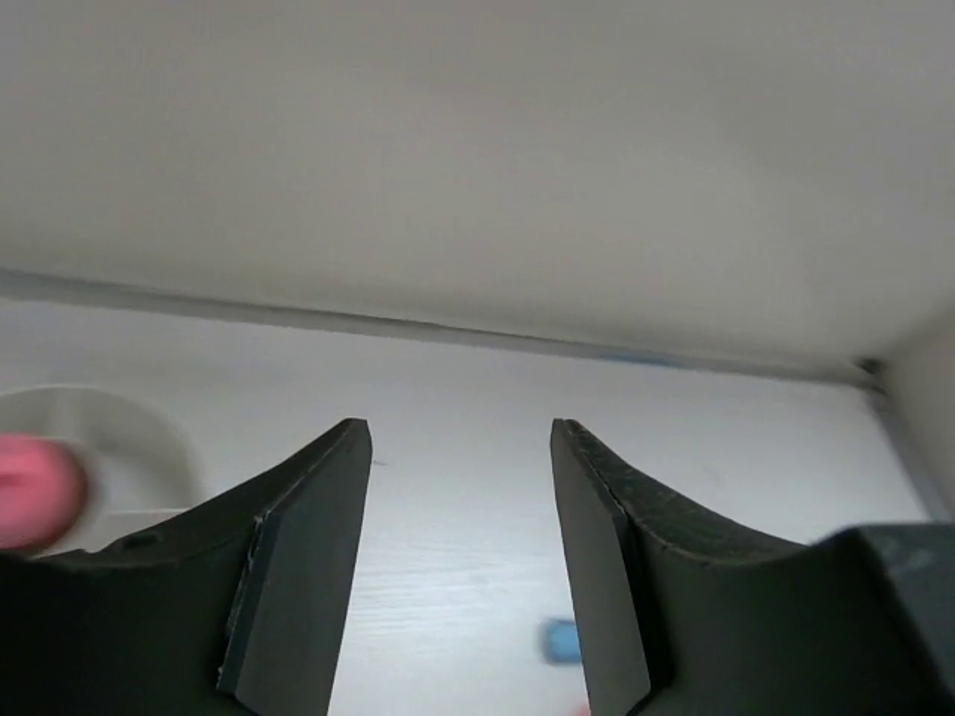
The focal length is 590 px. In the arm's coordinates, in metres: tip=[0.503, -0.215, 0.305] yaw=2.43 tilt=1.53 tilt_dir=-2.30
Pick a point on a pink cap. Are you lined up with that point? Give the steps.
Pink cap: at (41, 476)
Going straight down, the gripper lands at: (330, 648)
Offset right in the image ~ -0.139 m
Offset up in the image ~ 0.032 m
Image right, in the arm's axes = (cos(yaw), sin(yaw)) = (cos(2.43), sin(2.43)) = (-0.757, 0.653)
Image up, in the arm's axes = (-sin(yaw), cos(yaw)) = (-0.653, -0.757)
Move = offset right * image right + offset up * image up = -0.139 * (-0.757, 0.653) + 0.032 * (-0.653, -0.757) = (0.084, -0.115) m
New position = tip + move = (0.503, -0.215) + (0.084, -0.115) = (0.587, -0.330) m
Distance to move = sqrt(0.084**2 + (-0.115)**2) = 0.142 m
Lined up (within 0.02 m)? 0.142 >= 0.02, so no
